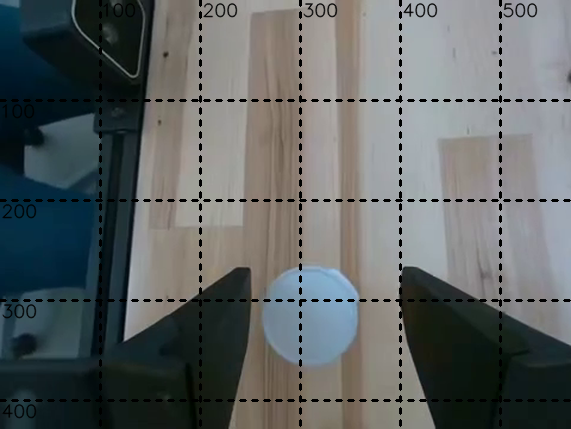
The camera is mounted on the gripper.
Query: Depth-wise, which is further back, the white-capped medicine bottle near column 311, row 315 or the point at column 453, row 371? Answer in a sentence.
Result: From the camera's viewpoint, the farther of the white-capped medicine bottle near column 311, row 315 and the point at column 453, row 371 is the white-capped medicine bottle near column 311, row 315.
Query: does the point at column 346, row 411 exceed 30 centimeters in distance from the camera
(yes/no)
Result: no
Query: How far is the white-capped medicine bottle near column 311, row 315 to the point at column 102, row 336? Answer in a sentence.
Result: Measured in 3D, the distance from the white-capped medicine bottle near column 311, row 315 to the point at column 102, row 336 is 12 centimeters.
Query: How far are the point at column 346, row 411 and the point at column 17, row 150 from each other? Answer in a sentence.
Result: As the crow flies, the point at column 346, row 411 to the point at column 17, row 150 is 72 centimeters.
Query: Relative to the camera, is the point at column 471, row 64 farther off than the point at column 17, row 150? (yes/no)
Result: no
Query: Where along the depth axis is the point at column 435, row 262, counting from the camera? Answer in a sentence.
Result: Measured from the camera, the point at column 435, row 262 is 16 centimeters away.
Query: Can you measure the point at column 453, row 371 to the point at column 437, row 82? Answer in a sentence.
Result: As the crow flies, the point at column 453, row 371 to the point at column 437, row 82 is 14 centimeters.
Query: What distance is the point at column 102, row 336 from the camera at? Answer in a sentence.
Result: From the look of it, the point at column 102, row 336 is 18 centimeters from the camera.
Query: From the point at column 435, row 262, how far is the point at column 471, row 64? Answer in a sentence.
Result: The point at column 471, row 64 lies at a distance from the point at column 435, row 262 of about 9 centimeters.
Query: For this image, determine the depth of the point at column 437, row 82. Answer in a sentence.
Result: The point at column 437, row 82 is at a depth of 17 centimeters.
